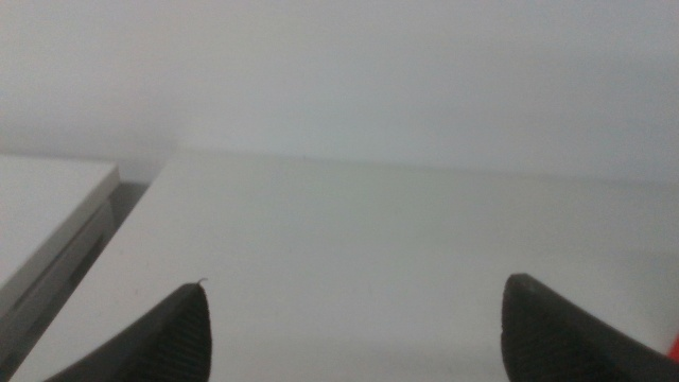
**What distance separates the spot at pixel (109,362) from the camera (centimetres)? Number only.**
8.0

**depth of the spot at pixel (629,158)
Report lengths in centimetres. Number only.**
65.9

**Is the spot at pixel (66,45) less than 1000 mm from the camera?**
yep

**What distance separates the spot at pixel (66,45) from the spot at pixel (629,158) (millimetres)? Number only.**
752

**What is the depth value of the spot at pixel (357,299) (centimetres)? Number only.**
41.9

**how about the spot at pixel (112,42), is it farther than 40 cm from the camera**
yep

